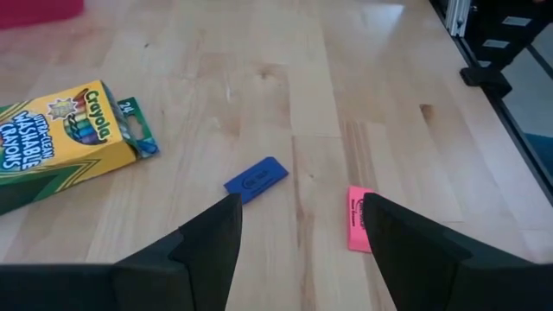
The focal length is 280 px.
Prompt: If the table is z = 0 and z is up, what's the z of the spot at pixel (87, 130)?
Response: It's 1.1 inches up.

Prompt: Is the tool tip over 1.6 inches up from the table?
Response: Yes.

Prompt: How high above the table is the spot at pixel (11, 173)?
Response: It's 1.1 inches up.

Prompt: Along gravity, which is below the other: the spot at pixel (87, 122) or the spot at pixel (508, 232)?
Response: The spot at pixel (508, 232) is lower.

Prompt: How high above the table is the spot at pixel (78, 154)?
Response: Its height is 1.1 inches.

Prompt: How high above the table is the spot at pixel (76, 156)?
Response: Its height is 1.1 inches.

